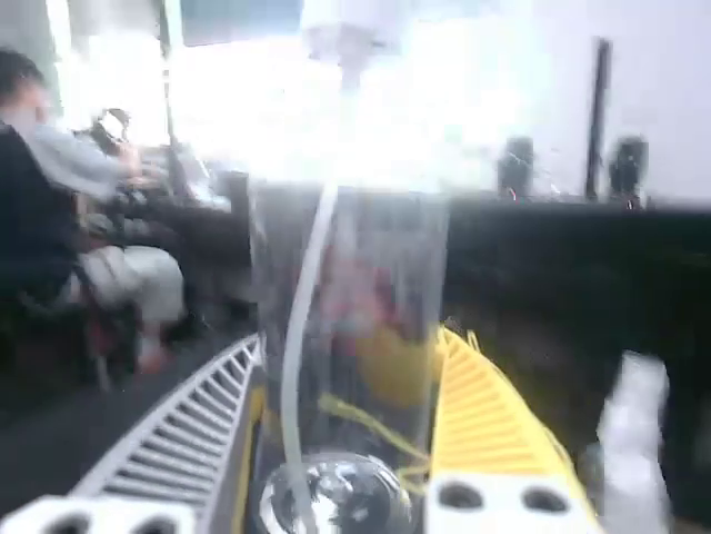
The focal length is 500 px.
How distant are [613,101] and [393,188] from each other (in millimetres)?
1702

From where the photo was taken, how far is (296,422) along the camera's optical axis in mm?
103

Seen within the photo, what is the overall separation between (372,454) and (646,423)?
0.571 ft

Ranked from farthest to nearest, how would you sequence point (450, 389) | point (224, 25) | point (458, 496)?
point (224, 25), point (450, 389), point (458, 496)

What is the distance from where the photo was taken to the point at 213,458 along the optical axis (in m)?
0.086

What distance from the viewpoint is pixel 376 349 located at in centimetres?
10.0

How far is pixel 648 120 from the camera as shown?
147.3 centimetres

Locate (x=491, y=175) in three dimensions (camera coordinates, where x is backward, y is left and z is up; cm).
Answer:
(-176.6, -52.1, 29.7)

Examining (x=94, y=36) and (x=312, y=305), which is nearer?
(x=312, y=305)

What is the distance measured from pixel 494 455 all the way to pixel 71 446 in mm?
465

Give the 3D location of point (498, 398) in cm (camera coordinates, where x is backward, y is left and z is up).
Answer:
(-9.9, -3.1, -2.7)

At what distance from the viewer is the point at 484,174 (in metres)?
1.780

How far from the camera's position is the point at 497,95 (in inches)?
68.18

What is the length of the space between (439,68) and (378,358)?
1.917 metres

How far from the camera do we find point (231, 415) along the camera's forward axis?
9.5 centimetres

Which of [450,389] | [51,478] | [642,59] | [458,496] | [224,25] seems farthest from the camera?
[224,25]

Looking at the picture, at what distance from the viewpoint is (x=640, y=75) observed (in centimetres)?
147.2

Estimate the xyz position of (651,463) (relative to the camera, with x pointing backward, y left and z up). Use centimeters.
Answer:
(-22.2, -13.6, -8.9)

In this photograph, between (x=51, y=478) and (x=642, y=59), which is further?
(x=642, y=59)

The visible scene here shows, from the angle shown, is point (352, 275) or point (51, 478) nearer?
point (352, 275)

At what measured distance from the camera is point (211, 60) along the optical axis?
2.480 m

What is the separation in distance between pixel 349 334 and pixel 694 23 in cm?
173.0

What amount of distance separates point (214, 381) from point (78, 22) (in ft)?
10.001
